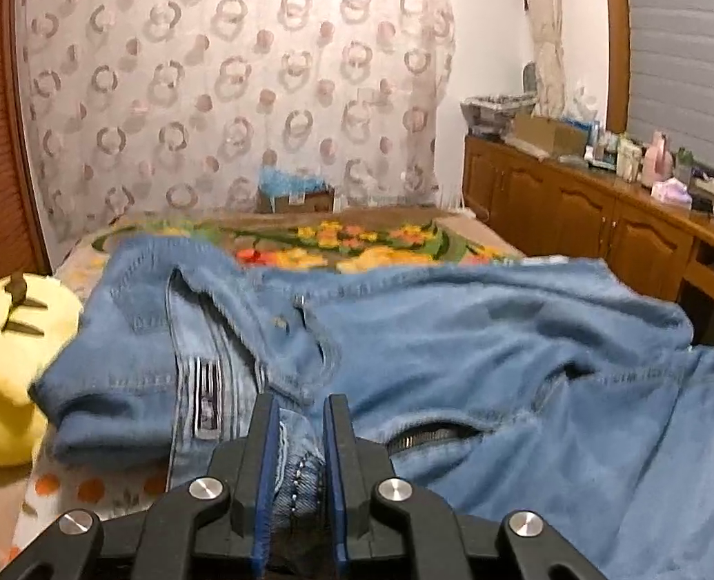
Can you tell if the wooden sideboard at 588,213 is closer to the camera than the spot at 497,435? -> No
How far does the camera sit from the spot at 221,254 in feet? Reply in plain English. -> The camera is 1.4 feet from the spot at 221,254.
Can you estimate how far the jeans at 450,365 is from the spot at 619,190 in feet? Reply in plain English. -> I'd say 4.6 feet.
